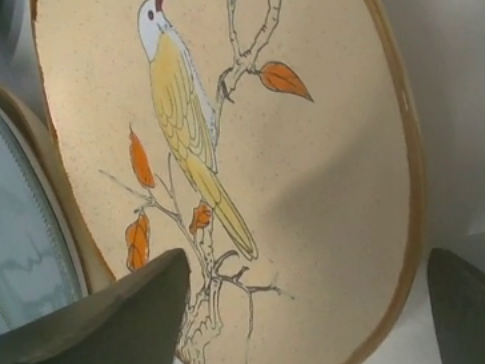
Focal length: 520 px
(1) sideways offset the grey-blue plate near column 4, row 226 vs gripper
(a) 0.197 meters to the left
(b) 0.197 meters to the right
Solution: a
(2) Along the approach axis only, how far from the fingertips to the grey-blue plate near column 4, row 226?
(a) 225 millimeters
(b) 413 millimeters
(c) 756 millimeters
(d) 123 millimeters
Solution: d
